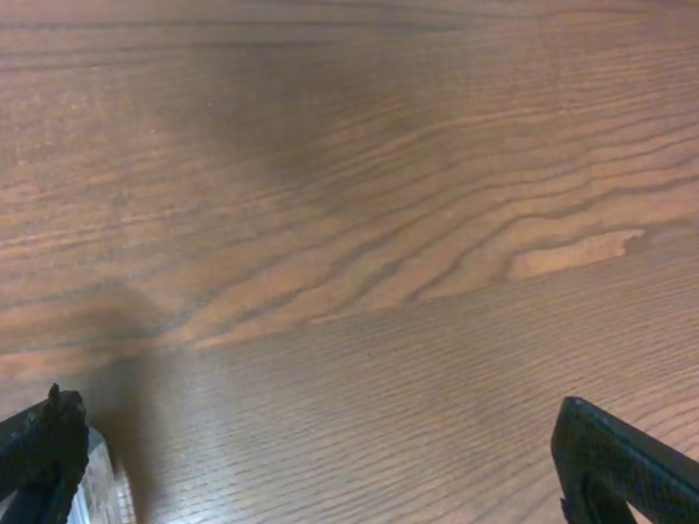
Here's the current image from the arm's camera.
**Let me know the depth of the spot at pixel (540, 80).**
14.6 inches

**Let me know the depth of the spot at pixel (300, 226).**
12.3 inches

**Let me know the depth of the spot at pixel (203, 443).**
11.2 inches

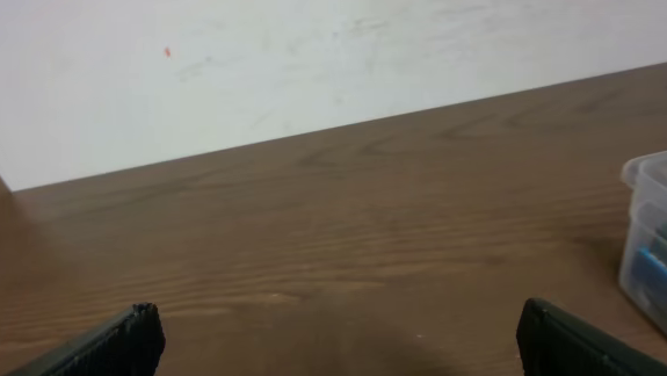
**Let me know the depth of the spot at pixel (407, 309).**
11.6 inches

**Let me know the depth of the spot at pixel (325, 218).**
16.2 inches

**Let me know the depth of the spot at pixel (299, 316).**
12.1 inches

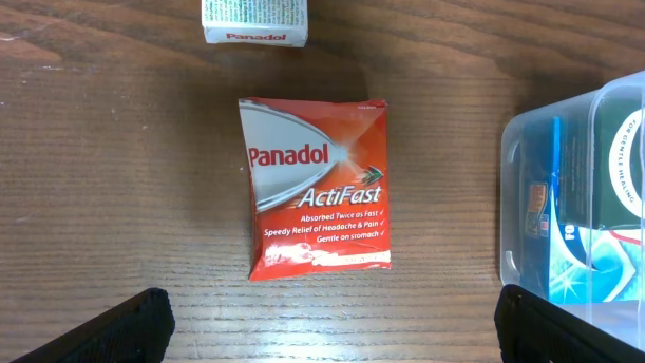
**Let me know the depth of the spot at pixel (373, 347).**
7.7 inches

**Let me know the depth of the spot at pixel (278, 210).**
5.9 inches

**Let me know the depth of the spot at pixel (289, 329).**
7.4 inches

